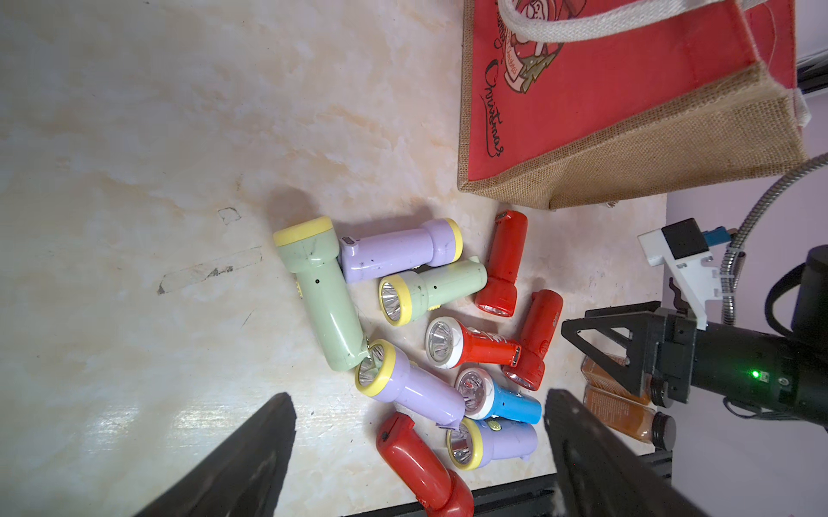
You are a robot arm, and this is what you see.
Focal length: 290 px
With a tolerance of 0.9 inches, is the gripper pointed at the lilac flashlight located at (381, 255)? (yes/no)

no

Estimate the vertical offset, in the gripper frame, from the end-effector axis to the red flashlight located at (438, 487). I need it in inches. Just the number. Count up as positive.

-8.9

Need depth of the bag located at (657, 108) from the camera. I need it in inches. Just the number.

7.5

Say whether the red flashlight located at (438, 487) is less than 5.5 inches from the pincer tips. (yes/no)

no

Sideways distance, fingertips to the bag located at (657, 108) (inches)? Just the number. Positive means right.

+6.3

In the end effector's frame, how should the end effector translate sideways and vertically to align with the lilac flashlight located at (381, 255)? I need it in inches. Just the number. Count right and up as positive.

(-1.3, -1.3)

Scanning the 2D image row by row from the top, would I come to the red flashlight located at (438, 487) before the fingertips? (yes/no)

no

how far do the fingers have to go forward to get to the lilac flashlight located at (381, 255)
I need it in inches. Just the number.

6.4

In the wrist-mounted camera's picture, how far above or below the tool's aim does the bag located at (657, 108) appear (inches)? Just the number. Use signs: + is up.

+3.1

